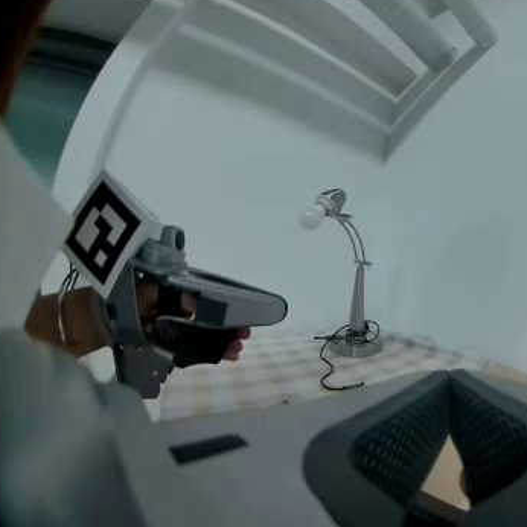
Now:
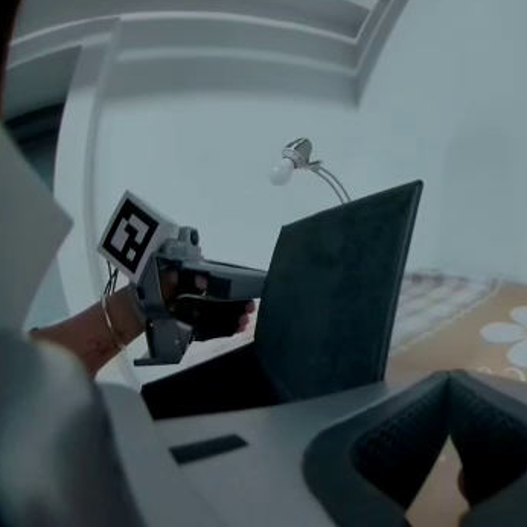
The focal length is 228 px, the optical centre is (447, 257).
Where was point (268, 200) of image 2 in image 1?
[279, 230]
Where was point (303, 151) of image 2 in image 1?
[338, 202]
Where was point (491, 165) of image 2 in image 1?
[502, 257]
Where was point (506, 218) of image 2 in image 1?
[507, 307]
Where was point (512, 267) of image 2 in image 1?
[505, 352]
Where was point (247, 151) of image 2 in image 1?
[272, 176]
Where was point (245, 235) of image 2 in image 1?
[247, 258]
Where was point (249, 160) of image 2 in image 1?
[271, 185]
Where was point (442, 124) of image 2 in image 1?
[464, 207]
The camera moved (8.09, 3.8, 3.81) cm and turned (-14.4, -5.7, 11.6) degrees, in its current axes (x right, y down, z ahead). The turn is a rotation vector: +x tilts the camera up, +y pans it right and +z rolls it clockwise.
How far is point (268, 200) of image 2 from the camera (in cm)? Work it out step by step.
In image 1: (279, 230)
Lens distortion: too large to triangulate
Depth by eye ≈ 62.0 cm
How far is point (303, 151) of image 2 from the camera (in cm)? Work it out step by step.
In image 1: (338, 202)
Lens distortion: too large to triangulate
Depth by eye ≈ 42.0 cm
